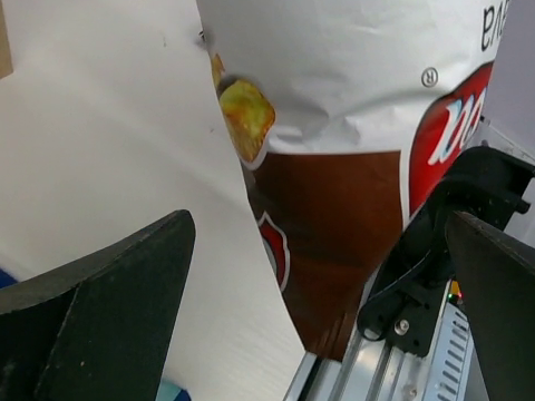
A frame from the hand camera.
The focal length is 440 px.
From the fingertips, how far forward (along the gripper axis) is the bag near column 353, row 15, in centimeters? 2.1 centimeters
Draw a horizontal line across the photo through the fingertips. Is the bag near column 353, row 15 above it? yes
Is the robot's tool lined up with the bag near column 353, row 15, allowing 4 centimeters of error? no
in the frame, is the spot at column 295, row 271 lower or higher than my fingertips lower
